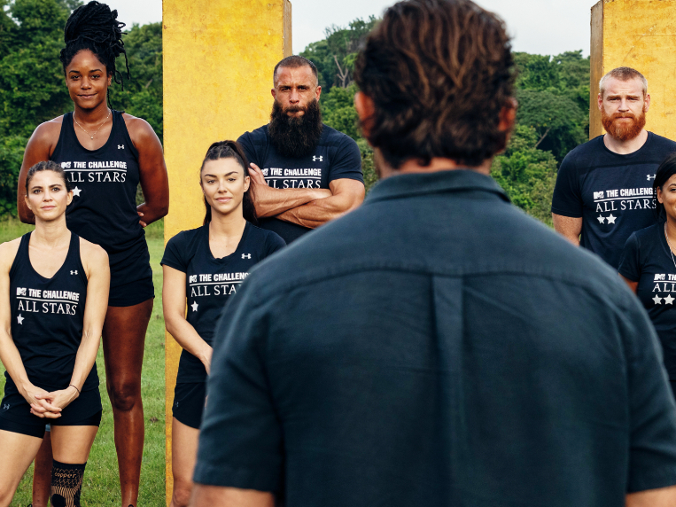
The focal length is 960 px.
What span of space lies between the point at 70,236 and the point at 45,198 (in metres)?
0.22

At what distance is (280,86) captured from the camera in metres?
4.89

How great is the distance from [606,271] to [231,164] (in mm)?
3090

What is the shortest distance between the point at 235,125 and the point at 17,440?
2392 millimetres

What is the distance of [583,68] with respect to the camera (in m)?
58.3

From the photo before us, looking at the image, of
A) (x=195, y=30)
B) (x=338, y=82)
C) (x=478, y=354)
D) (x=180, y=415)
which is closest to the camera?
(x=478, y=354)

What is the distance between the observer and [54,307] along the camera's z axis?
14.4 feet

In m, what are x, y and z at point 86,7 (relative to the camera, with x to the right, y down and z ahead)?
(-1.27, -1.25, 4.94)

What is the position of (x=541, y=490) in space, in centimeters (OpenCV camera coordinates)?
(31, 36, 145)

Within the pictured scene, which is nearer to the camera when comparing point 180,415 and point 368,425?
point 368,425

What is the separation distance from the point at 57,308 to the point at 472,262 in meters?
3.30

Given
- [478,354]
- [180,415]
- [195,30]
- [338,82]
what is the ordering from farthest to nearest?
1. [338,82]
2. [195,30]
3. [180,415]
4. [478,354]

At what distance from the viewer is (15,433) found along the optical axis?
168 inches

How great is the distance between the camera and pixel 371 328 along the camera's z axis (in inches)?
56.3

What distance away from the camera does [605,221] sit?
4515mm

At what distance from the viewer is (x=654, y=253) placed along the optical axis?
424 centimetres

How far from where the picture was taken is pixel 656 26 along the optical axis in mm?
5691

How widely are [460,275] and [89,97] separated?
3798 mm

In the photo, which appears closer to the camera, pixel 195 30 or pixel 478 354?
pixel 478 354

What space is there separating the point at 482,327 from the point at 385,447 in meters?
0.23

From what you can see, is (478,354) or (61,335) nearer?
(478,354)

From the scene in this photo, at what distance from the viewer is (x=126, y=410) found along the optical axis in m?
5.01

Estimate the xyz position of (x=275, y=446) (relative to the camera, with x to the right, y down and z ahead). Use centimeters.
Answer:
(-10, 30, 152)
